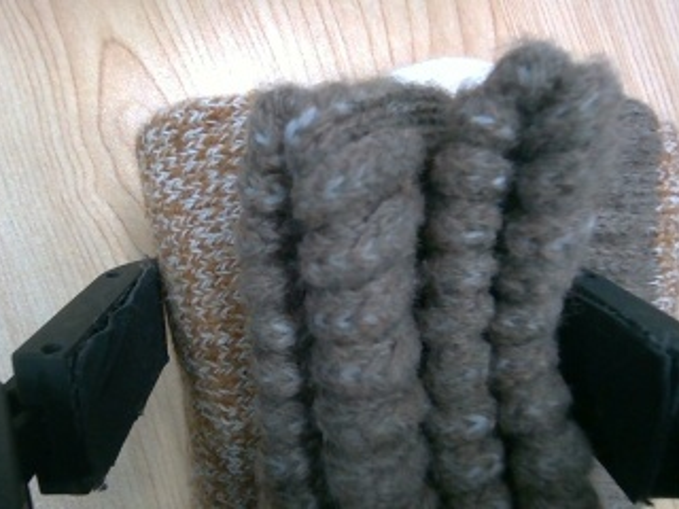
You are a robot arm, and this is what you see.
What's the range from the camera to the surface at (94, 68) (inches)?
5.0 in.

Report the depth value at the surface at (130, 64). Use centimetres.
13.0 cm.

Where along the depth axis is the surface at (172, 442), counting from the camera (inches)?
4.9 in.

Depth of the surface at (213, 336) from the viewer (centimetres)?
8.3 cm.

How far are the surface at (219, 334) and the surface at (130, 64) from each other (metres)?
0.093 m.

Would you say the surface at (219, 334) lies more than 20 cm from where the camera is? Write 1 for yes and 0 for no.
0

